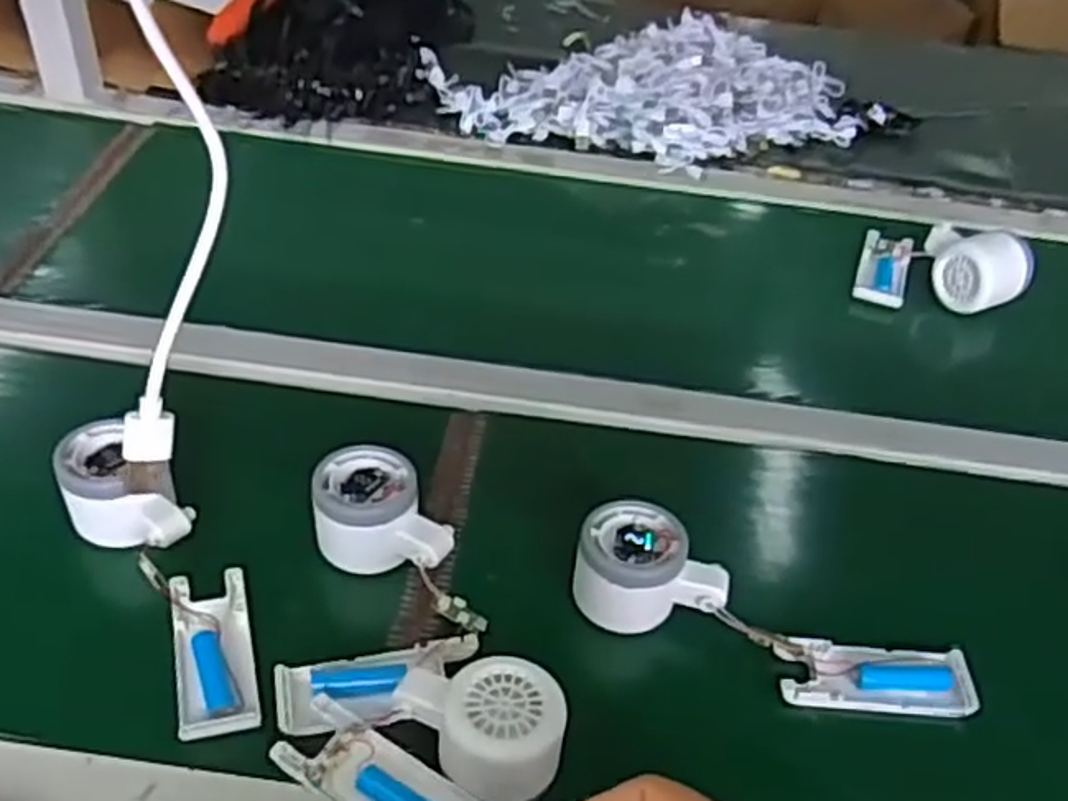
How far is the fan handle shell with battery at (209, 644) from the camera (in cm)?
52.0
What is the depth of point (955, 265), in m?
0.786
